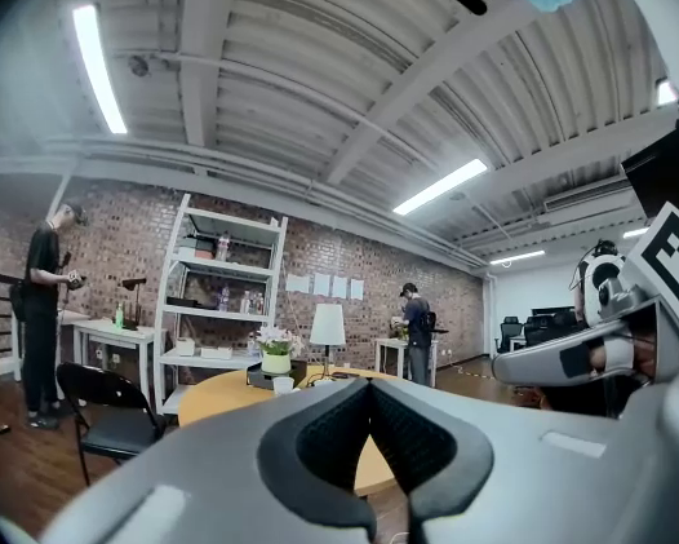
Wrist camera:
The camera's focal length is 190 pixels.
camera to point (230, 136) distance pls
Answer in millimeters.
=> 1950 mm
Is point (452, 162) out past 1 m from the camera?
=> yep
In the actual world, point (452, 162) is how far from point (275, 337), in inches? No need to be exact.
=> 103 in
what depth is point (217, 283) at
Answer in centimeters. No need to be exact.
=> 205 cm
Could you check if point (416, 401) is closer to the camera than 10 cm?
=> yep
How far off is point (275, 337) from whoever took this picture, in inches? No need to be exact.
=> 31 in
